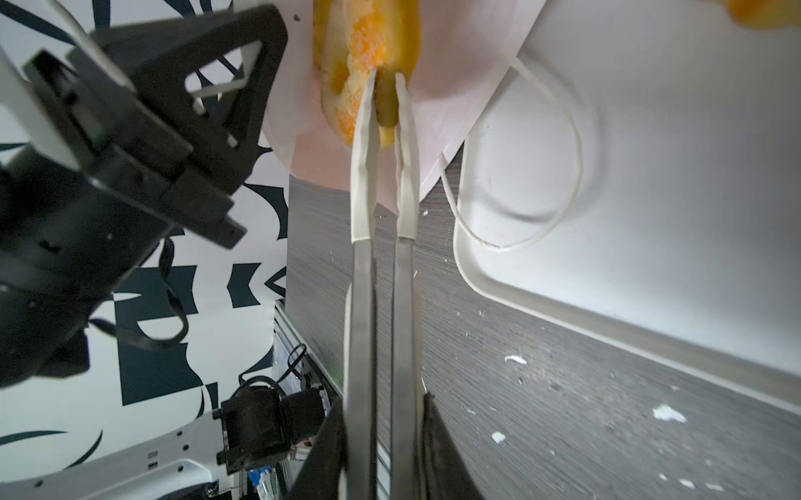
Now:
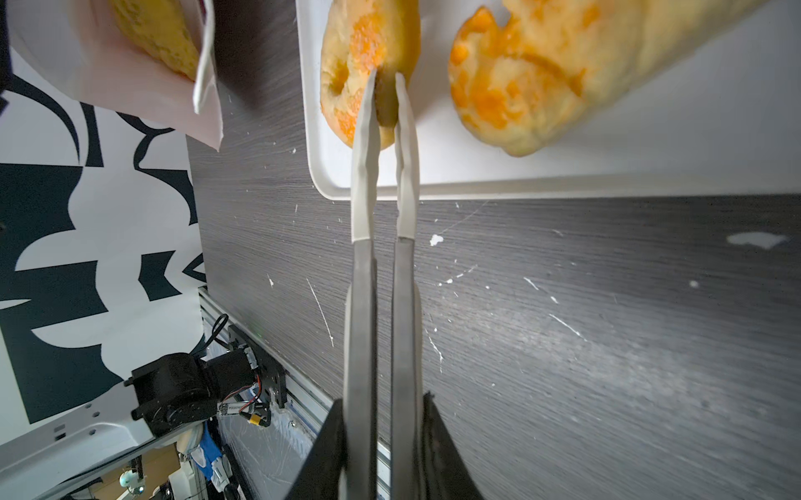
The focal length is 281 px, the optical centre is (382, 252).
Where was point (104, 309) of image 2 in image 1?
[195, 310]
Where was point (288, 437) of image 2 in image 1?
out of view
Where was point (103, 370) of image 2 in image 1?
[186, 368]
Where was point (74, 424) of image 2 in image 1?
[166, 454]
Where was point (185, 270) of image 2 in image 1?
[267, 282]
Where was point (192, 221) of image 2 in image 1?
[280, 236]
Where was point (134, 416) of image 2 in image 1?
[218, 461]
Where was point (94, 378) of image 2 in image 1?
[179, 373]
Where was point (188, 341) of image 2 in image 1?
[258, 353]
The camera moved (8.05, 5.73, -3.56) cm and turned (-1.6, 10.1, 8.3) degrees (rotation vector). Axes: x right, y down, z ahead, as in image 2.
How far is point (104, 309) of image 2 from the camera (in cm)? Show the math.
Match in image 1: (195, 310)
Lens distortion: small
With the camera's turn undone = (195, 310) rotated by (1.6, -10.1, -8.3) degrees = (127, 344)
Shift in y = 344 - 309 = 35 px
Pixels from centre = 344 - 252 = 92 px
Depth = (focal length * move down - pixels from centre * move ahead) / shift = (281 * 5.73 - 92 * (-3.56)) / 35 = (1610.13 - (-327.52)) / 35 = 1937.65 / 35 = 55.4 cm
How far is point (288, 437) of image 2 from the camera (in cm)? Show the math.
Match in image 1: out of view, so can't triangulate
Depth ~ 41.8 cm
